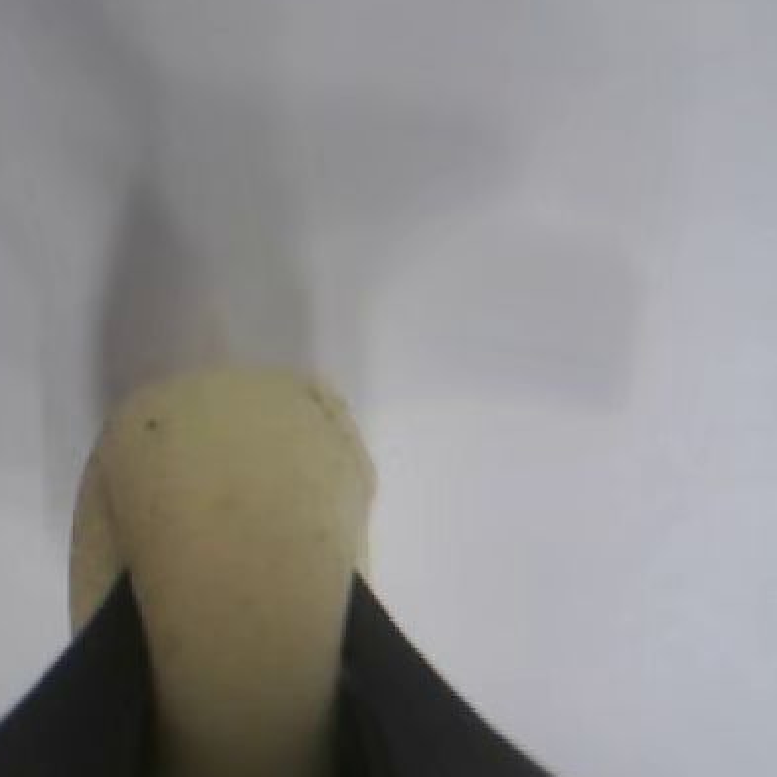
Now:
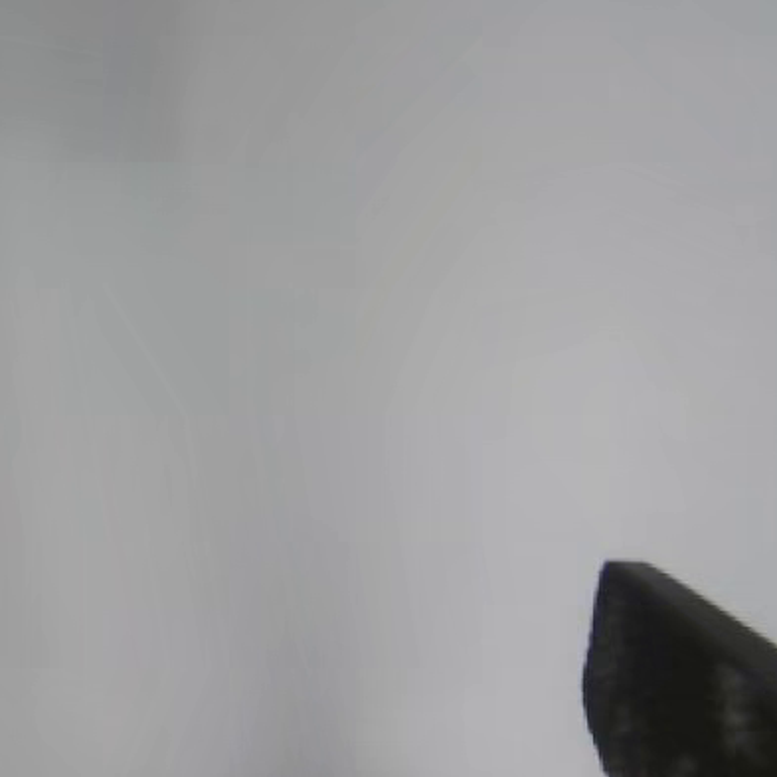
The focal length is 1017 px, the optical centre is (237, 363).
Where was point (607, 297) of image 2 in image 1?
out of view
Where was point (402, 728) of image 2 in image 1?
out of view
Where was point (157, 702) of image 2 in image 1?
out of view
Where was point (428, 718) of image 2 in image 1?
out of view
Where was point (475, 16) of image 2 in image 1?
out of view
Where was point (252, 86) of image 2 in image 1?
out of view
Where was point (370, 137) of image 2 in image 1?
out of view
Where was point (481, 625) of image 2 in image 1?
out of view
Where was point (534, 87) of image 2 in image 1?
out of view
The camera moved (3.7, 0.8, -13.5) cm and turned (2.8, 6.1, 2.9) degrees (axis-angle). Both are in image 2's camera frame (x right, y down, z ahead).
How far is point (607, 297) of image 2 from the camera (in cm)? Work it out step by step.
Match in image 1: out of view, so can't triangulate
Depth by eye ≈ 28.5 cm
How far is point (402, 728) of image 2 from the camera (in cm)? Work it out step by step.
Match in image 1: out of view, so can't triangulate
Depth by eye ≈ 33.1 cm
